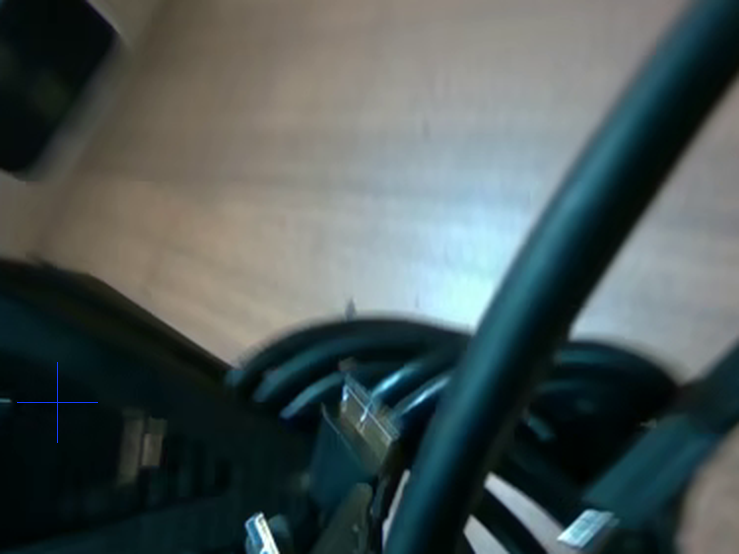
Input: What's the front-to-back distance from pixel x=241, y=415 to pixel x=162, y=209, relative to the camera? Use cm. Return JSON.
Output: {"value_cm": 49.8}
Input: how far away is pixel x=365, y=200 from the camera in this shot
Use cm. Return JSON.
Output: {"value_cm": 45.0}
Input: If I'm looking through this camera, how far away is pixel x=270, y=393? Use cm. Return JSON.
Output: {"value_cm": 12.5}
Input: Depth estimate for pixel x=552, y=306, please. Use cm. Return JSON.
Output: {"value_cm": 5.4}
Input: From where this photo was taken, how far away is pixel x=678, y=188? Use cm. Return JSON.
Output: {"value_cm": 31.3}
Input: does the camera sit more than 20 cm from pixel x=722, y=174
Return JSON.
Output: {"value": true}
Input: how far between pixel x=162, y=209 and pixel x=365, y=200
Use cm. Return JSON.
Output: {"value_cm": 25.7}
